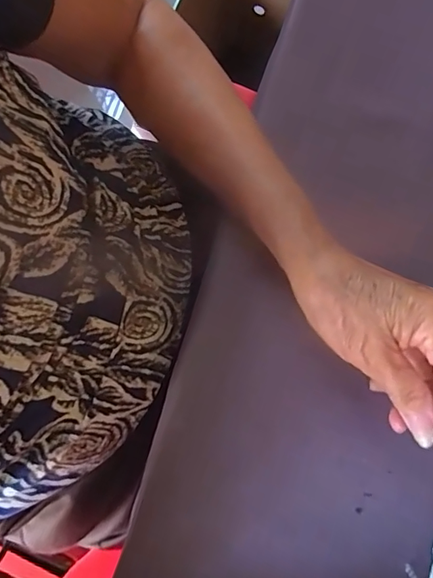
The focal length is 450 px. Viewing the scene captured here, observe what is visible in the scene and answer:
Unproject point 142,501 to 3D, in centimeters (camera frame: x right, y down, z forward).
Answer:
(-4.3, 12.5, 31.6)

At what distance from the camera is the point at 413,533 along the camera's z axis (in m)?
0.292

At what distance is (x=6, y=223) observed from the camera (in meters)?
0.231

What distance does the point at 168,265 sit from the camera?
1.155 feet

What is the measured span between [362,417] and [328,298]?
9.8 centimetres

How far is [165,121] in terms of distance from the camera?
312 millimetres

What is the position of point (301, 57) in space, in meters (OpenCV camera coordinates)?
(0.251, -0.685, 1.193)

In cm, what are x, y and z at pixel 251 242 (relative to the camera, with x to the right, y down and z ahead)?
(2.7, -3.7, 31.6)

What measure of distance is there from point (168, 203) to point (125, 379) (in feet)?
0.464

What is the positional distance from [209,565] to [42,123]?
10.84 inches

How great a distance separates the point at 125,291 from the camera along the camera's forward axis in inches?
12.51

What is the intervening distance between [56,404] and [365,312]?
19.7 cm

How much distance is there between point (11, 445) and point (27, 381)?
5.2 cm

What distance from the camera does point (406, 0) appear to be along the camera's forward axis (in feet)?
3.015

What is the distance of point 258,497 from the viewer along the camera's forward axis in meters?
0.311

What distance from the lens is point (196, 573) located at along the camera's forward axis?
305 mm

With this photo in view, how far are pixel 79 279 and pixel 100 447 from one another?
5.09 inches

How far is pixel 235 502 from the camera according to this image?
1.025ft
